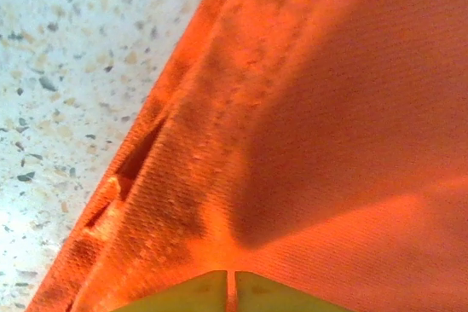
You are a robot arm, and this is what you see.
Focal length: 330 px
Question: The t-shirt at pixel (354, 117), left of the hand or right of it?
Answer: right

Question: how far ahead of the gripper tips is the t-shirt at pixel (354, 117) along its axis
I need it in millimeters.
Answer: 25 mm

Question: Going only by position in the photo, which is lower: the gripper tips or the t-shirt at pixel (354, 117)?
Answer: the gripper tips

